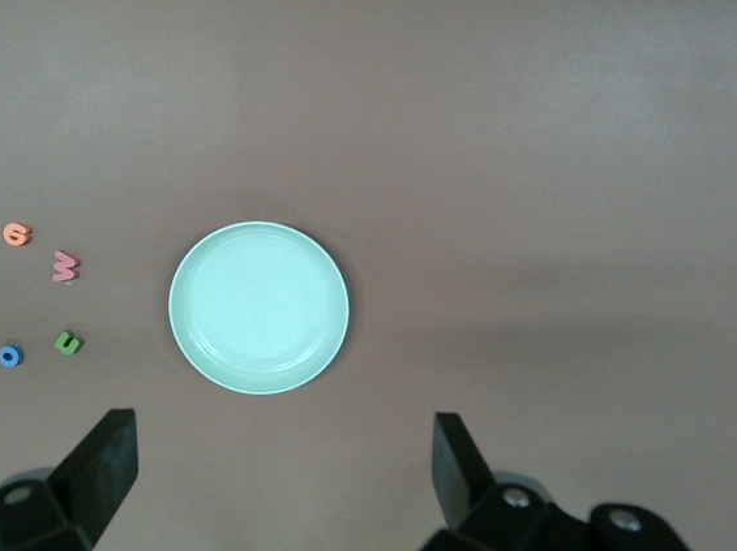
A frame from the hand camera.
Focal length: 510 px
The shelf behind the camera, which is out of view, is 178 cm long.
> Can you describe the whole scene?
A round, pale turquoise plate lies empty on a plain grey-brown surface. Four small, colourful letter-shaped pieces are scattered to its left. Two black gripper fingers reach in from the bottom of the view.
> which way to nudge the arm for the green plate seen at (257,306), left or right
Left.
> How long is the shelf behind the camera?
178 cm
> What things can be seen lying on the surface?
A plate and four small letter-shaped pieces
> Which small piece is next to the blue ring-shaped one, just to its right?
The green U-shaped piece is just to the right of the blue ring-shaped one.
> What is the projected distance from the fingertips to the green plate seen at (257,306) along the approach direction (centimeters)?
Roughly 40.8 cm.
